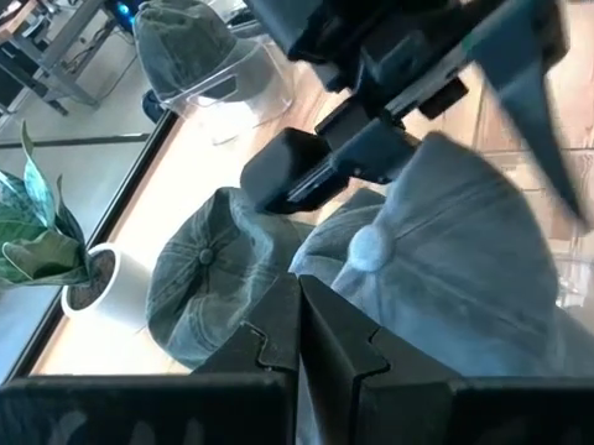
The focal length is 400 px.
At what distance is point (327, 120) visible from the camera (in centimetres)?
19.0

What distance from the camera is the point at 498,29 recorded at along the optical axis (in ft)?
0.474

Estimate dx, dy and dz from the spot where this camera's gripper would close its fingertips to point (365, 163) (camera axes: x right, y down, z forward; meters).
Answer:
(0.029, -0.046, 0.072)

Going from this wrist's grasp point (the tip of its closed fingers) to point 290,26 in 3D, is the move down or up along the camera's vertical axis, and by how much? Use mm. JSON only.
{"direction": "up", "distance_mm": 92}

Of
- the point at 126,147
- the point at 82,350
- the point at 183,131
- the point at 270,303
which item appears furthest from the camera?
the point at 126,147

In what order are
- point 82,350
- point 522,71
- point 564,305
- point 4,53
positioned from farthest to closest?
point 4,53, point 82,350, point 564,305, point 522,71

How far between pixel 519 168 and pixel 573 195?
0.252m

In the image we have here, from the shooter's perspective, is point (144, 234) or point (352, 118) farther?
point (144, 234)

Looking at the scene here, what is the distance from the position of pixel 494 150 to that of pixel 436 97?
9.70 inches

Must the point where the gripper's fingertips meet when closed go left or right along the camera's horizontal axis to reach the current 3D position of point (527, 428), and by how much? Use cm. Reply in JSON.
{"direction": "right", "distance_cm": 2.0}

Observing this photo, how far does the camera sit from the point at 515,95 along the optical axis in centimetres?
15.2

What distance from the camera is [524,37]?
14.3 centimetres

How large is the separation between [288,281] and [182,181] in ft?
1.770

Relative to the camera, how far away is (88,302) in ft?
1.472

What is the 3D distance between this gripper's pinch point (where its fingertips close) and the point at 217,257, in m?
0.345

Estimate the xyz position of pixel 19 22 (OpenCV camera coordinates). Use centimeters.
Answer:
(-197.6, -142.5, 269.2)

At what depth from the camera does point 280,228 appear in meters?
0.400

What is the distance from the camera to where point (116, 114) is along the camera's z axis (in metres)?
2.999

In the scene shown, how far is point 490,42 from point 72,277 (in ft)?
1.420

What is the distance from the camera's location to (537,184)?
360mm

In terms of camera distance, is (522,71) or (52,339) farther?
(52,339)

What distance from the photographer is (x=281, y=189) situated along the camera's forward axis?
197 millimetres

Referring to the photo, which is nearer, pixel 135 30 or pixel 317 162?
pixel 317 162

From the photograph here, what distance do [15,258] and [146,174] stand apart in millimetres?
336

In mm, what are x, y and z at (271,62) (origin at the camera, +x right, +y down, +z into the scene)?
(-34, -212, 529)

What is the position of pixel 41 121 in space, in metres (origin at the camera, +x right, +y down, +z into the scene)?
(-2.498, -0.988, 3.719)

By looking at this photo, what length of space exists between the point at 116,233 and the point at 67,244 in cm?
22.6
